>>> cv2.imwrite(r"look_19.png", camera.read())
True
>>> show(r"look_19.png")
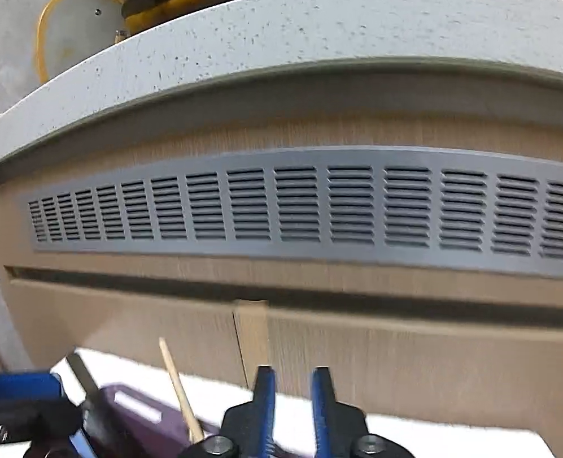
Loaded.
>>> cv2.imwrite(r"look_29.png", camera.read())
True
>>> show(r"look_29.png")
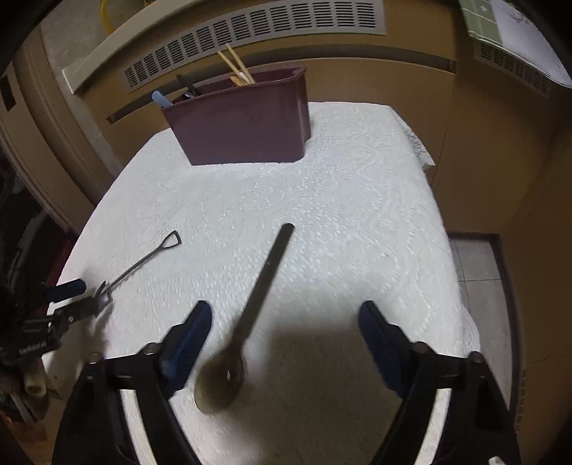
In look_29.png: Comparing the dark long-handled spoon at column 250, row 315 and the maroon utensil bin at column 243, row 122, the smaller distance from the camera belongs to the dark long-handled spoon.
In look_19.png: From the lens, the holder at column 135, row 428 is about one hundred sixty-nine millimetres away.
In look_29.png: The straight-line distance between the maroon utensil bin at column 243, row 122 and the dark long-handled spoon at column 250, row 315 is two hundred three millimetres.
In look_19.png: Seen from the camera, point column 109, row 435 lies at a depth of one hundred sixty-seven millimetres.
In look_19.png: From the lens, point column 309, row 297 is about two hundred seventy-nine millimetres away.
